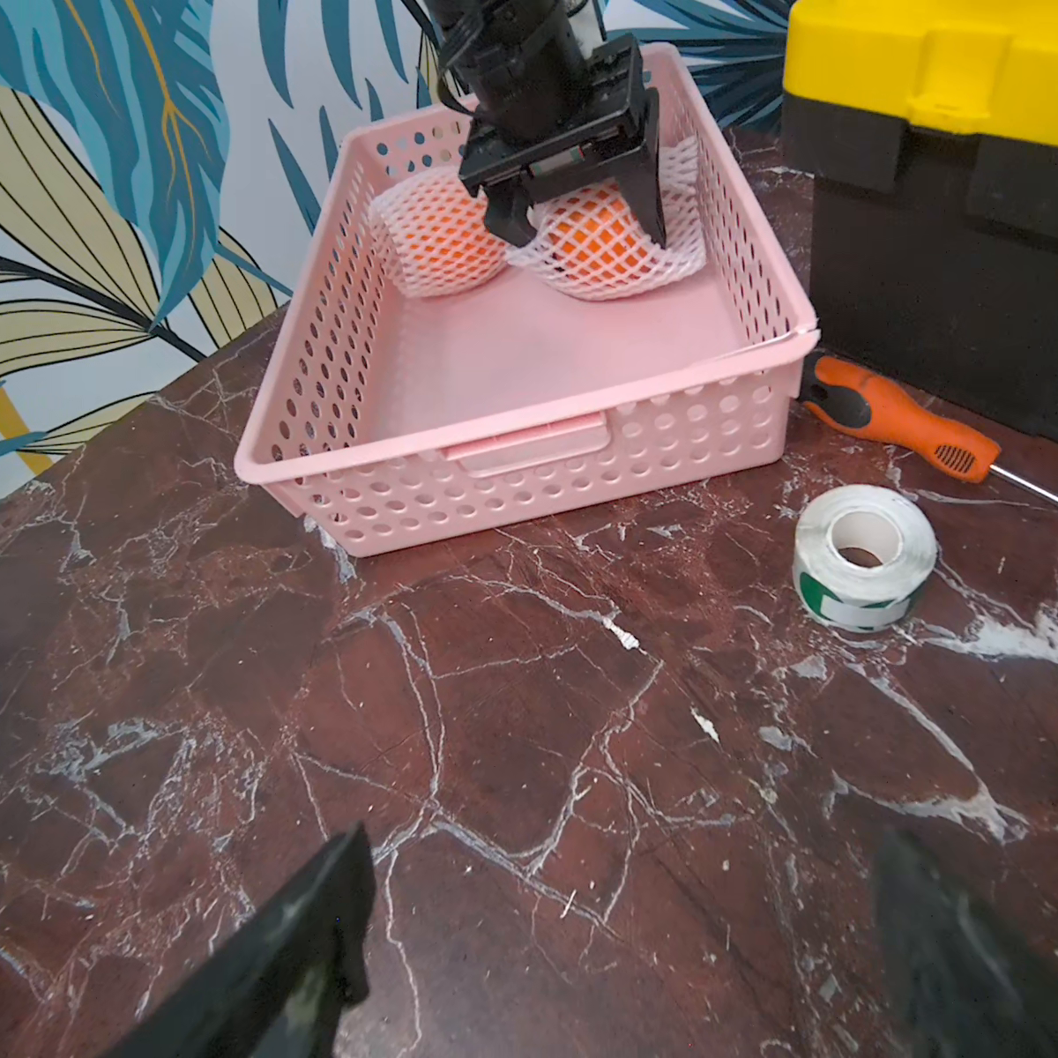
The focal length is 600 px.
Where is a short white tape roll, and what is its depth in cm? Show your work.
Position in the image: (864, 519)
Edges: (859, 631), (871, 486)
Apparent size = sqrt((871 - 859)^2 + (631 - 486)^2) = 145 px
True size ≈ 5.9 cm
Depth = focal length * true size / apparent size = 600 * 5.9 / 145 = 24.4 cm
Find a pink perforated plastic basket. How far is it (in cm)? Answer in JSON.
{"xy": [406, 409], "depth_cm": 38.6}
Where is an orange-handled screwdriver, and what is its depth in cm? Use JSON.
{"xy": [853, 398], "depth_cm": 29.0}
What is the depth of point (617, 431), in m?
0.266
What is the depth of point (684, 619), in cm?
27.1
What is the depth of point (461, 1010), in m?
0.205
